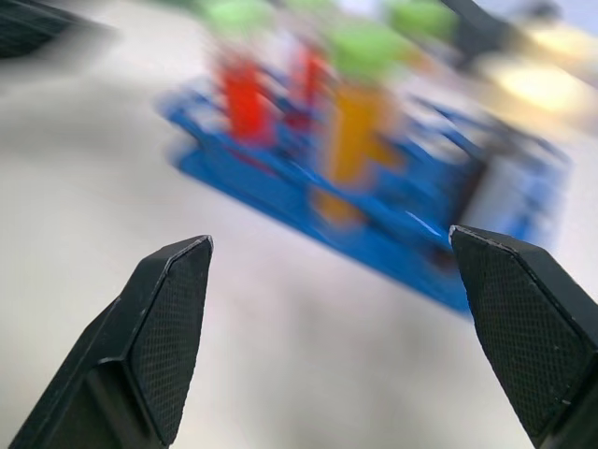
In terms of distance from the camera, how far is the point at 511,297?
0.244ft

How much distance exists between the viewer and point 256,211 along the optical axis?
9.74 inches

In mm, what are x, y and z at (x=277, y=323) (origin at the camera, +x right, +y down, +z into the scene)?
(-8, 50, 186)

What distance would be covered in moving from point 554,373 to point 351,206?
0.155 m

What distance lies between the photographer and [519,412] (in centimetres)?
7.1

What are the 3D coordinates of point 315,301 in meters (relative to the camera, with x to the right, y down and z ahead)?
(0.012, 0.042, 0.199)

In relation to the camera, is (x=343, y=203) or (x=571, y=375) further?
(x=343, y=203)

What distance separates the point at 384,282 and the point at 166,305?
0.161 meters

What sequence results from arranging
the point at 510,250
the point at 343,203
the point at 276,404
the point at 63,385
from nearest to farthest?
the point at 63,385 → the point at 510,250 → the point at 276,404 → the point at 343,203

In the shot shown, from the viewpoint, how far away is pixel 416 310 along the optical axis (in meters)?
0.196

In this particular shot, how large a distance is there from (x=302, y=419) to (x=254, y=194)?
137 millimetres

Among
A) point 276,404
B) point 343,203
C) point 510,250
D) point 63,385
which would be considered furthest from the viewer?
point 343,203

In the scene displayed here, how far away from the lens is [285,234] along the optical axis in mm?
234

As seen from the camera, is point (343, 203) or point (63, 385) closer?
point (63, 385)

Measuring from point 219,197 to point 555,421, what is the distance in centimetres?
22.2

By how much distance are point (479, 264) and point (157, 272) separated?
0.236 ft

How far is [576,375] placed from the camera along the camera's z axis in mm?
59

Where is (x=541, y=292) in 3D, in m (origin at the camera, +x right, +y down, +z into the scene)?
(0.045, 0.012, 0.067)

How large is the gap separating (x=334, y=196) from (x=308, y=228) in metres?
0.028

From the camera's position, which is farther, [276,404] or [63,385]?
[276,404]

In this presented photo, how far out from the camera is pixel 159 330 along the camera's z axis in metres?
0.066

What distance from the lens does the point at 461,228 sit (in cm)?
9.7

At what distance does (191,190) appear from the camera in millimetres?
259
